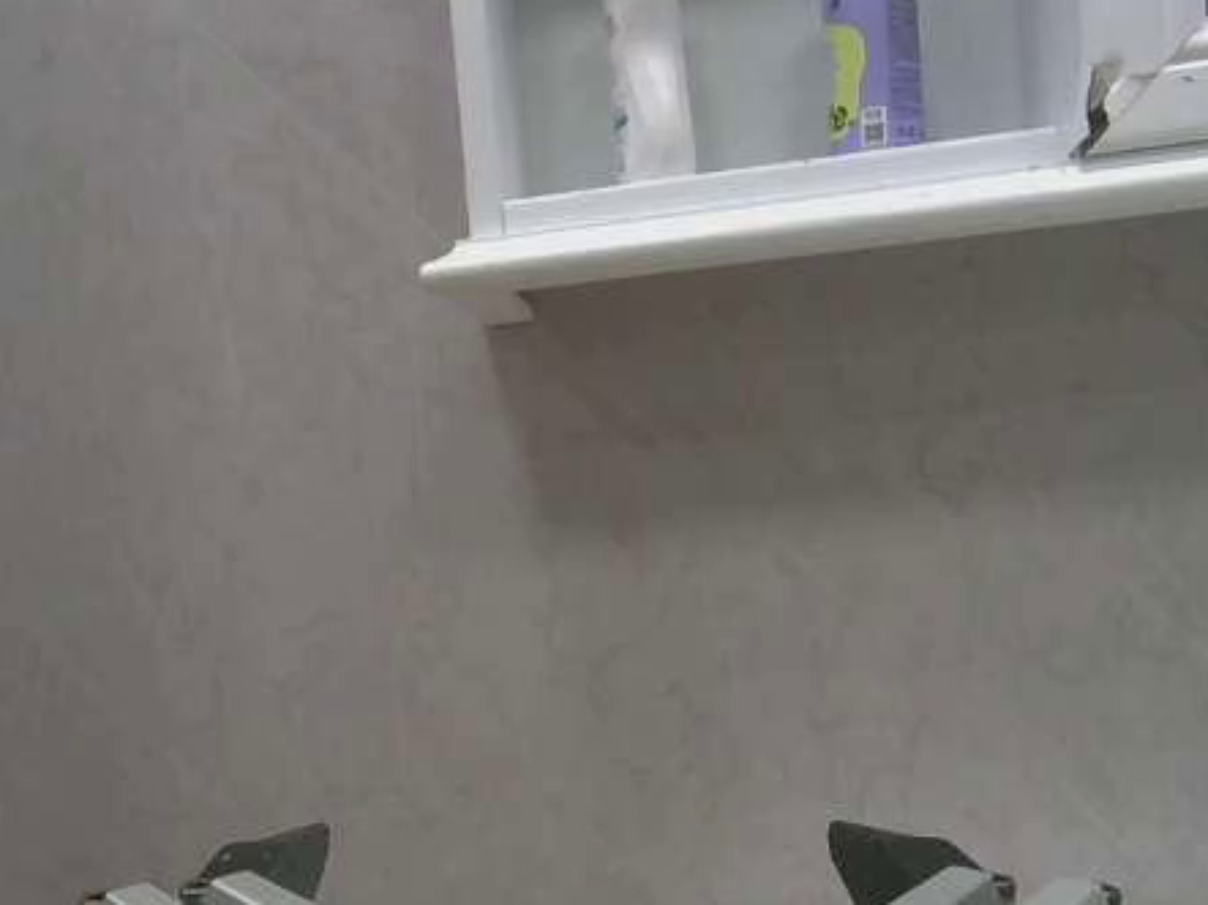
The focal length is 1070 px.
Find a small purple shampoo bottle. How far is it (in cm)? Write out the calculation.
Position in the image: (868, 4)
Edge pixels: (831, 42), (921, 37)
Size in pixels = sqrt((921 - 831)^2 + (42 - 37)^2) = 90 px
Physical size: about 4.2 cm
Depth = focal length * physical size / size in pixels = 1070 * 4.2 / 90 = 49.9 cm
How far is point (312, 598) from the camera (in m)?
0.664
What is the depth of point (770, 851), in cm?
62.7
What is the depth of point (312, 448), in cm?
65.3
